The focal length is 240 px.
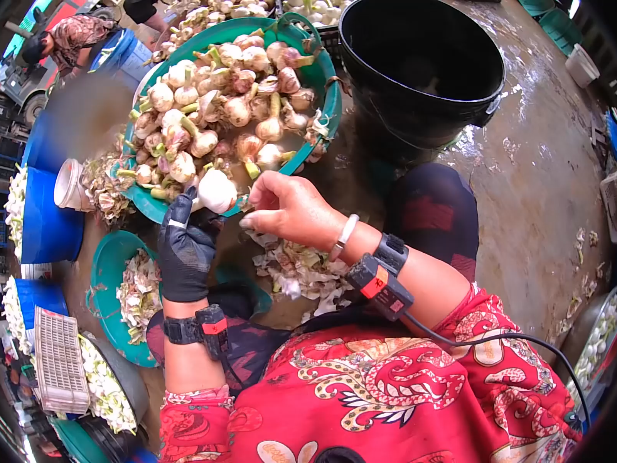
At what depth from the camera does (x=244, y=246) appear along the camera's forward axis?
2.529 feet

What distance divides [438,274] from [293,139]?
13.93 inches

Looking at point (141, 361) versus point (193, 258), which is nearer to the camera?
point (193, 258)

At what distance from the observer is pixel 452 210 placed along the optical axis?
25.3 cm

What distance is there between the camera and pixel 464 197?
10.19 inches

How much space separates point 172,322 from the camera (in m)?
0.25

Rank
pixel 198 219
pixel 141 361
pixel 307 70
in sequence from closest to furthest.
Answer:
pixel 198 219 < pixel 307 70 < pixel 141 361

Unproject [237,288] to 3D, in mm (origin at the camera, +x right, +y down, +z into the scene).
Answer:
(-182, 149, 582)

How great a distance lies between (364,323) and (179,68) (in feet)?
2.06

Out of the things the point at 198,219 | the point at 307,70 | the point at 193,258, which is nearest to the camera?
the point at 193,258

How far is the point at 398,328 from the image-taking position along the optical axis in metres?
0.27

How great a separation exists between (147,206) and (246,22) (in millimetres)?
492

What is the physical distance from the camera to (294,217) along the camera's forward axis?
9.56 inches

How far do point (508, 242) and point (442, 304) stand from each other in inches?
26.38

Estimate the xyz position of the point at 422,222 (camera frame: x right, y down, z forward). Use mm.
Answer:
(143, -10, 273)

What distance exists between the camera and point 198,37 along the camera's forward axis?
41.1 centimetres

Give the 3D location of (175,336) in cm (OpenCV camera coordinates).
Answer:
(-16.7, 13.7, 24.8)

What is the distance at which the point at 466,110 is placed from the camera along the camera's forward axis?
0.998 ft

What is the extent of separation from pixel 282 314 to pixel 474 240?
0.64m

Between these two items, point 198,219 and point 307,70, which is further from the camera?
point 307,70

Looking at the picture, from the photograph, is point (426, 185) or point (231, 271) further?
point (231, 271)

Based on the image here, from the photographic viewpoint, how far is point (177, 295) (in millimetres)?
260

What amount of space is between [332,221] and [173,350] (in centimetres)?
26.2
